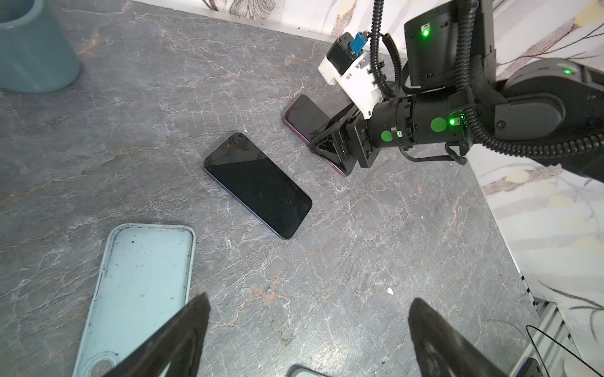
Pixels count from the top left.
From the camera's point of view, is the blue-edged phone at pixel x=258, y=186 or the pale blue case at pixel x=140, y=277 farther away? the blue-edged phone
